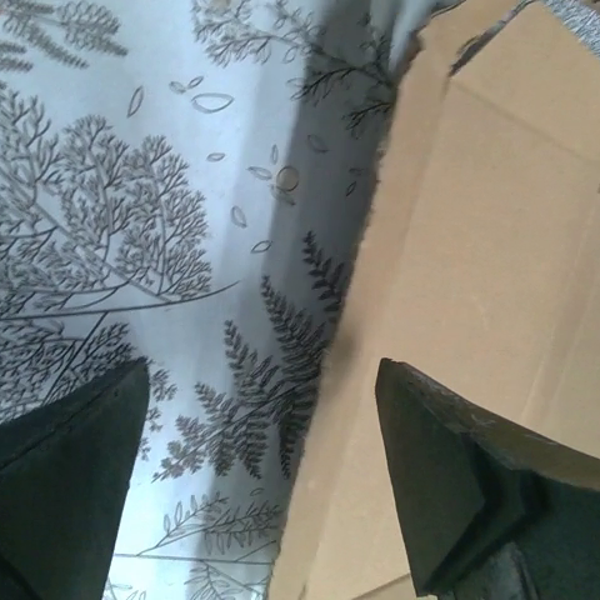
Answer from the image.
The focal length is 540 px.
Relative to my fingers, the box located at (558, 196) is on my right.
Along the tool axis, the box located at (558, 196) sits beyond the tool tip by 10 centimetres.
